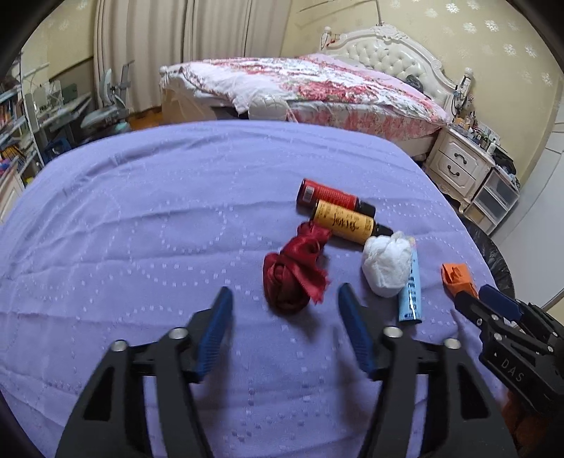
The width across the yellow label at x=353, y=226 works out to 22 millimetres.
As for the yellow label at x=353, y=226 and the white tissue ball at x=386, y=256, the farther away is the yellow label.
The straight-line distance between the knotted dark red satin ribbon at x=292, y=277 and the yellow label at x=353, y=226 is 71 millimetres.
